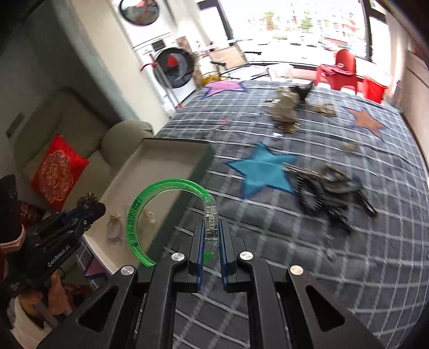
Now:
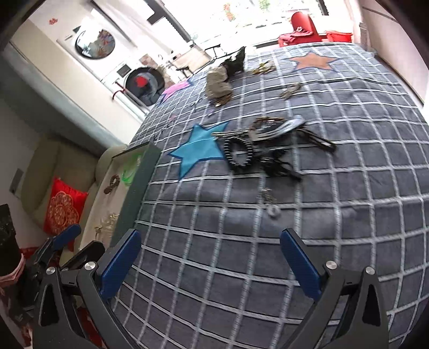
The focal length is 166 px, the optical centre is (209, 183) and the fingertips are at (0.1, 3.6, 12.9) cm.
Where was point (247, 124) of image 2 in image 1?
[315, 167]
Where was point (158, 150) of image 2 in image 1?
[212, 154]
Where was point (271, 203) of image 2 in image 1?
[329, 247]
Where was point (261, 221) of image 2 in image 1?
[321, 261]
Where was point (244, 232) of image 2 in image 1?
[307, 267]
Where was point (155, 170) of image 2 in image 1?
[206, 175]
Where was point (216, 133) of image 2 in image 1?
[288, 165]
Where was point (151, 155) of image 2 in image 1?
[207, 158]
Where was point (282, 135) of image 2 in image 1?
[345, 192]
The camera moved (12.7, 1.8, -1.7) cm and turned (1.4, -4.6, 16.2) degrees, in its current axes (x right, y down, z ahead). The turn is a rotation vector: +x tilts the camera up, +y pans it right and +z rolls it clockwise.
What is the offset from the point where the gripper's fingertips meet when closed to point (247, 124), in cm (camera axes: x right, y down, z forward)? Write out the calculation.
In image 1: (315, 167)
Lens distortion: too large to triangulate
Depth by eye ≈ 24.6 cm
Right of the camera ≈ 6.0 cm
Down from the camera ≈ -9.3 cm
Offset = (right, down, depth) − fingertips = (6.0, -9.3, 24.6) − (0.1, 3.6, 12.9) = (5.9, -12.9, 11.7) cm
If I closed now, would that point be between the fingertips? no
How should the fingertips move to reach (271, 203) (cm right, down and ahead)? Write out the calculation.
In image 1: (329, 247)
Lens distortion: too large to triangulate
Depth by eye ≈ 17.0 cm
Right of the camera ≈ 6.6 cm
Down from the camera ≈ 2.1 cm
Offset = (right, down, depth) − fingertips = (6.6, 2.1, 17.0) − (0.1, 3.6, 12.9) = (6.5, -1.5, 4.1) cm
If I closed now, would that point be between the fingertips? no
